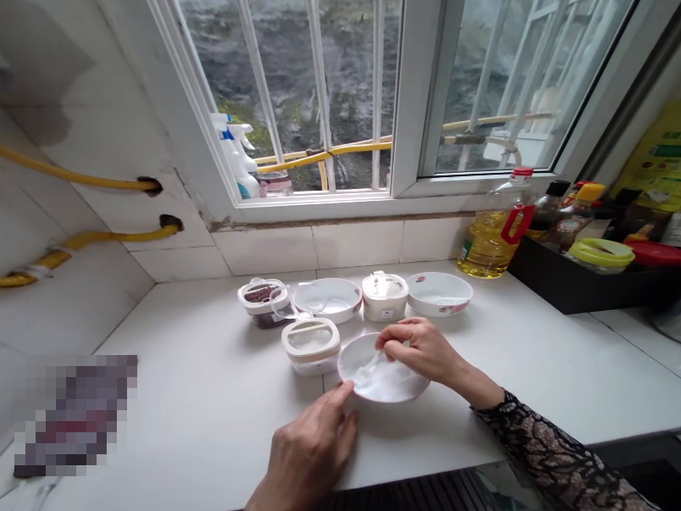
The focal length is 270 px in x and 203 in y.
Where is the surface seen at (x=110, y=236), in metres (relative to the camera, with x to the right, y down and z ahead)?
(-0.408, -0.042, 0.519)

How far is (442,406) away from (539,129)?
4.670 ft

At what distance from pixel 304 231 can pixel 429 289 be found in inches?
11.82

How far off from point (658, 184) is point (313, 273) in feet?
2.413

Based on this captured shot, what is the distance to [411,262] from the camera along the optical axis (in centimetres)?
65.0

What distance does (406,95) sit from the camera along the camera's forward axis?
0.456m

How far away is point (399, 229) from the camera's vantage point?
58.6cm

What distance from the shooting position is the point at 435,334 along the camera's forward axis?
286 millimetres

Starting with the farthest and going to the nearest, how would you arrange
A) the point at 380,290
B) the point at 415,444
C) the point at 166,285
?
the point at 166,285, the point at 380,290, the point at 415,444

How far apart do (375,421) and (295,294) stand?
281mm

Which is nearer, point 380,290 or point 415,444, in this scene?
point 415,444

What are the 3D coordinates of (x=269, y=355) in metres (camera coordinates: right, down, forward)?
(-0.110, 0.209, 0.408)

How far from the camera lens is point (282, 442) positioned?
0.244 meters

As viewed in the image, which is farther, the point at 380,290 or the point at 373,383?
the point at 380,290

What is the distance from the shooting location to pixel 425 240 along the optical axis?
2.023 ft

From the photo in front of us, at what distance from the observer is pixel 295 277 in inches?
25.61

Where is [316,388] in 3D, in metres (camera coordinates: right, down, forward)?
(-0.033, 0.246, 0.351)

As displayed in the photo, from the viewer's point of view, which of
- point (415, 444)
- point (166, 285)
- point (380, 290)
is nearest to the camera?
point (415, 444)

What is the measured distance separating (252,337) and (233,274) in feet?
0.808

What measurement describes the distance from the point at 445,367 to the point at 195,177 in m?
0.561

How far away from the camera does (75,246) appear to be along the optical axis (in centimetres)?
45.4

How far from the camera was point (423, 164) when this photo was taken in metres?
0.560
